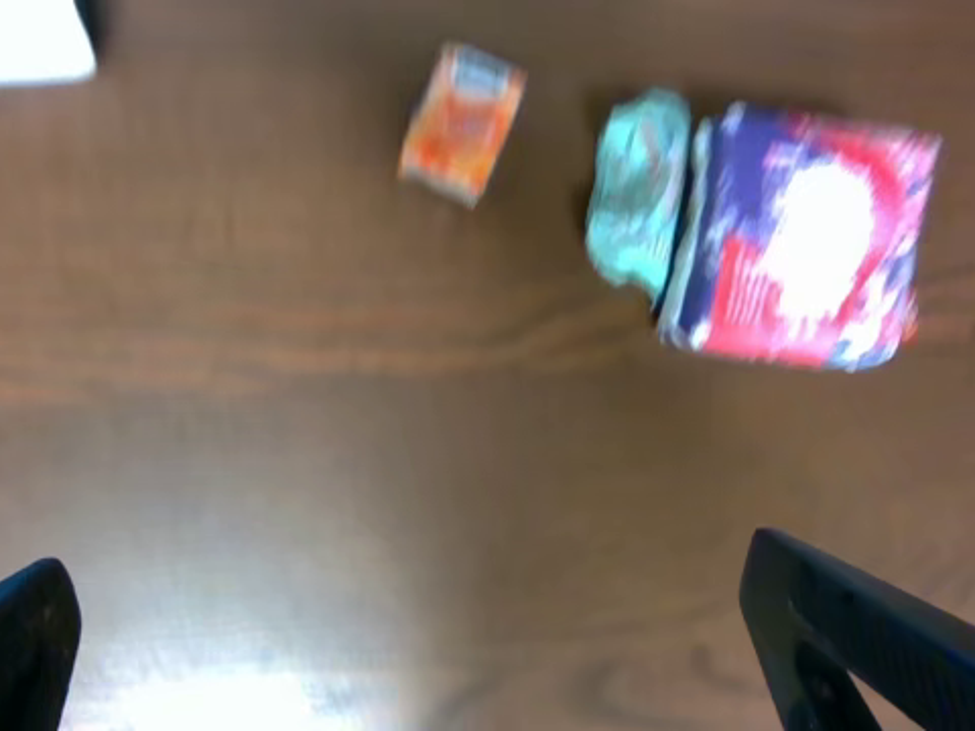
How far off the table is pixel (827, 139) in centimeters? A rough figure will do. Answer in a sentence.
It's 7 cm up.
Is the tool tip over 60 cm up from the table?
No.
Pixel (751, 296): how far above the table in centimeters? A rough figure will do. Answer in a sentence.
Its height is 6 cm.
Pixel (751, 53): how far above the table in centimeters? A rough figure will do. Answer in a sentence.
It's 0 cm up.
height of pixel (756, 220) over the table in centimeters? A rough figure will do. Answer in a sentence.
Its height is 6 cm.
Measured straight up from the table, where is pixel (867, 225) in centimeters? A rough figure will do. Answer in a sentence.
Its height is 7 cm.
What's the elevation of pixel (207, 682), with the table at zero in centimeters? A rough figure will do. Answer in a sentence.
Its height is 0 cm.
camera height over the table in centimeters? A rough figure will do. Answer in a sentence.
It's 39 cm up.
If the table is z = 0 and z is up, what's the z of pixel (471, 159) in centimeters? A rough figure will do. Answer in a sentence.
It's 3 cm up.
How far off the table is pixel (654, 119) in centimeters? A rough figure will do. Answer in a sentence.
Its height is 5 cm.
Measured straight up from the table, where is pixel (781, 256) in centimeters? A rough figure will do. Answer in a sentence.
Its height is 7 cm.
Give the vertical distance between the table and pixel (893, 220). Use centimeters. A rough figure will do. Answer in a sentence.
It's 7 cm up.
